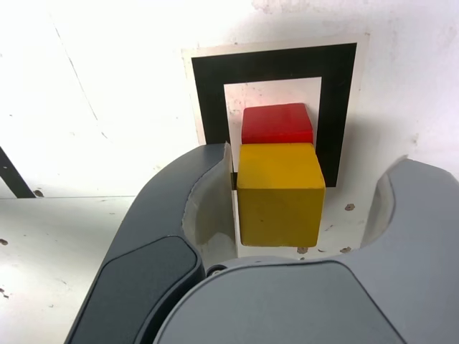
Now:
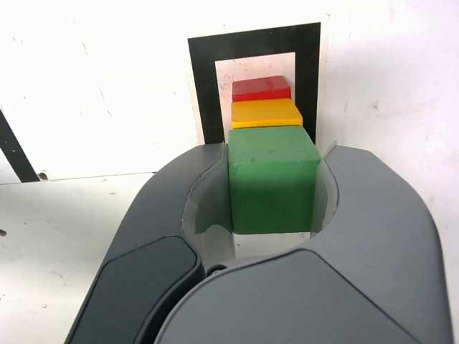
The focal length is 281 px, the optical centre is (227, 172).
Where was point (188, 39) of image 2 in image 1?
[192, 59]
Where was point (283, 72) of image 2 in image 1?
[305, 98]
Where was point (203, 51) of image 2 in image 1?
[209, 73]
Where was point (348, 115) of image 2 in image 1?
[379, 148]
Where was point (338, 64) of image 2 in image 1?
[374, 93]
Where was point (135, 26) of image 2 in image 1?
[129, 42]
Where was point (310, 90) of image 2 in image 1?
[337, 120]
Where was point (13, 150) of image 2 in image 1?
[5, 167]
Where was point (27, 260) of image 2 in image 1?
[30, 267]
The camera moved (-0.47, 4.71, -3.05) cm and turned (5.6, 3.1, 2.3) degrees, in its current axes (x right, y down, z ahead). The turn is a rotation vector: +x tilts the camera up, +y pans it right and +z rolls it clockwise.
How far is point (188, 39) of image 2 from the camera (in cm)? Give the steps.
In image 1: (192, 59)
Lens distortion: small
With the camera's turn undone = (192, 59) rotated by (-5.6, -3.1, -2.3) degrees = (174, 91)
Parallax in y = 91 − 39 = 52 px
Pixels from centre = 91 − 172 = -81 px
Depth = (focal length × move down − pixels from centre × move ahead) ÷ parallax = (281 × 4.71 − (-81) × (-3.05)) ÷ 52 = (1323.51 − 247.05) ÷ 52 = 1076.46 ÷ 52 = 20.7 cm
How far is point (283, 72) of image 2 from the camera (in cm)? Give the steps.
In image 1: (305, 98)
Lens distortion: small
With the camera's turn undone = (305, 98) rotated by (-5.6, -3.1, -2.3) degrees = (285, 125)
Parallax in y = 125 − 72 = 53 px
Pixels from centre = 125 − 172 = -47 px
Depth = (focal length × move down − pixels from centre × move ahead) ÷ parallax = (281 × 4.71 − (-47) × (-3.05)) ÷ 53 = (1323.51 − 143.35) ÷ 53 = 1180.16 ÷ 53 = 22.3 cm
